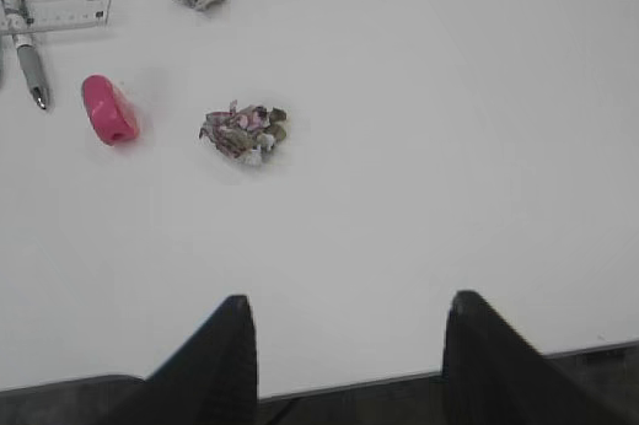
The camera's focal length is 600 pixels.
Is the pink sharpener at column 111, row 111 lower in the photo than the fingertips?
No.
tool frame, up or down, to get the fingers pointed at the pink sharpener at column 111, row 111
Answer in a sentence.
In the end effector's frame, pointing straight at the pink sharpener at column 111, row 111 requires the gripper to move down.
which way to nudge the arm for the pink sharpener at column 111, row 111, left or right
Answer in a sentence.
With respect to the fingers, the pink sharpener at column 111, row 111 is located on the left.
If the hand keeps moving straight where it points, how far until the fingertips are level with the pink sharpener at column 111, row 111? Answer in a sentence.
The forward offset of the pink sharpener at column 111, row 111 from the gripper's fingertips along the gripper's pointing direction is 25.1 centimetres.
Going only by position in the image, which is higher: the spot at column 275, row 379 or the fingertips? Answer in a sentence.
The fingertips are higher in the image.
